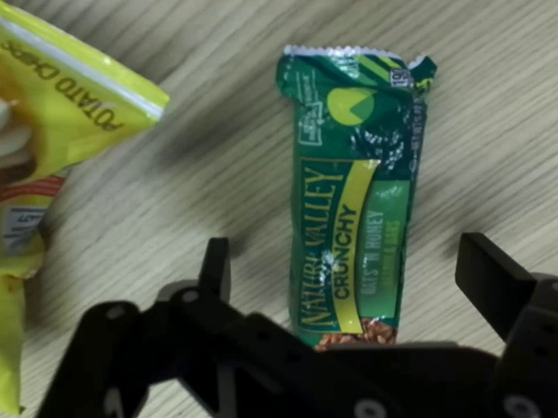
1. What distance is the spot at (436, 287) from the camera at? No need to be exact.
Depth: 187 mm.
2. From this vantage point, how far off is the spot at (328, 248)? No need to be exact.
151 mm or so.
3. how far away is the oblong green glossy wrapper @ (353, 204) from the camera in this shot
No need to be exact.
Somewhere near 146 mm.
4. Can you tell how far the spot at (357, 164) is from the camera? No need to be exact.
That's 142 mm.
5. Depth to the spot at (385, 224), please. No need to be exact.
The camera is 150 mm from the spot at (385, 224).
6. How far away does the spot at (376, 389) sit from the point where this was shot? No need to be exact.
Maybe 75 mm.
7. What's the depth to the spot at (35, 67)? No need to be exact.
104 mm, roughly.
